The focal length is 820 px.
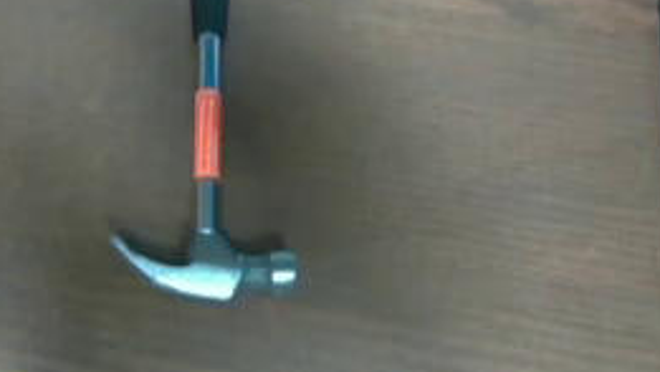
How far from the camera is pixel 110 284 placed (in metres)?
0.286

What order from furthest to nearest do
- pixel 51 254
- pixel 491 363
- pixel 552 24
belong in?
pixel 552 24
pixel 491 363
pixel 51 254

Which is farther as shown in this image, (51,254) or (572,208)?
(572,208)

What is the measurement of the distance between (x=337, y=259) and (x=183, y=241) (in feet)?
0.188

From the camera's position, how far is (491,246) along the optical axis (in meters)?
0.322

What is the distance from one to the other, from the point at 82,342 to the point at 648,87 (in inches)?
9.76

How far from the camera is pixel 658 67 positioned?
0.365 meters

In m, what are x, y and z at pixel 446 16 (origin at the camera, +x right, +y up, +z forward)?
(0.045, 0.069, 0.352)

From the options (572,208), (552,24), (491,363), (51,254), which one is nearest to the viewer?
(51,254)

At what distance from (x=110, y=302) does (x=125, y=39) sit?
10.6 cm

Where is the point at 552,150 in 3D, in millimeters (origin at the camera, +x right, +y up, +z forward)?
(85, 13, 341)

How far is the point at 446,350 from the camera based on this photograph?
0.304 meters

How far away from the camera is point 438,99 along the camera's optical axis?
1.110ft

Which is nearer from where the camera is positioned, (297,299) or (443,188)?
(297,299)

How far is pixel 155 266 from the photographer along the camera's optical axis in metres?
0.280

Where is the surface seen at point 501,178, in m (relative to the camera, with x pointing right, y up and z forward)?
(0.064, 0.002, 0.332)

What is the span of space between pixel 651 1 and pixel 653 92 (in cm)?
4.3

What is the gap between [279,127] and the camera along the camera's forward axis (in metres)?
0.320

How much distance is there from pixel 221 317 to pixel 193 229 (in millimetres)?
34

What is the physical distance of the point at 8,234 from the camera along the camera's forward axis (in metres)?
0.284

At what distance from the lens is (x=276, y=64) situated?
329 millimetres

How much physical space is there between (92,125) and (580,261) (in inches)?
7.55

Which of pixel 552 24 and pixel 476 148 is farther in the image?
pixel 552 24
